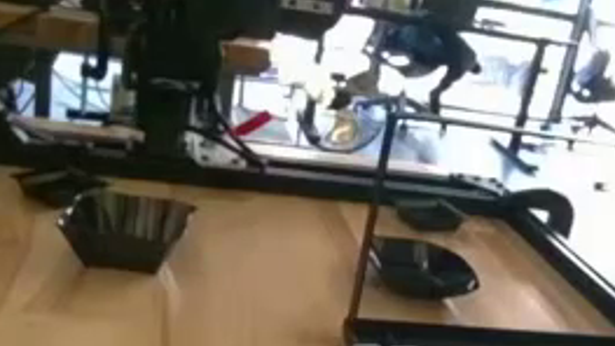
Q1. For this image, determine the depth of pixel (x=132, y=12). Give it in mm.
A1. Close to 588 millimetres.

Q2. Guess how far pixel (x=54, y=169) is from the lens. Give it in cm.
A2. About 72.4 centimetres from the camera.

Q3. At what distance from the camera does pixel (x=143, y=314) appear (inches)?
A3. That's 19.3 inches.

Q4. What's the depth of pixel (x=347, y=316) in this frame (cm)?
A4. It's about 52.9 centimetres away.

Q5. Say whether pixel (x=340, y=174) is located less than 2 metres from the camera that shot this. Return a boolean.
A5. true

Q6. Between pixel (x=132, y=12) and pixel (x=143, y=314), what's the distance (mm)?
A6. Just about 233 millimetres.

